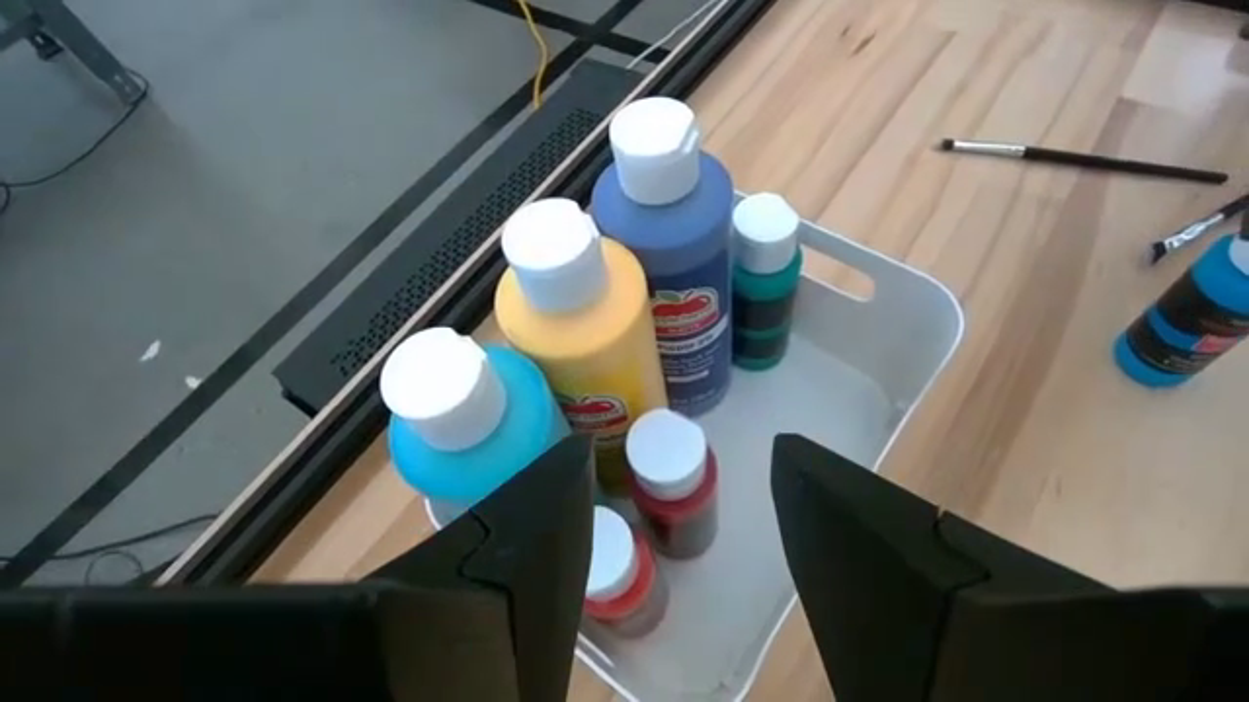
(1) Quick one: the small red paint bottle seen at [670, 455] or the white cap seen at [443, 390], which is farther out from the camera?
Solution: small red paint bottle
(2) Planning a pinch grasp: is the white cap seen at [443, 390] narrower than the 1.5 cm finger gap? True or false?
Solution: false
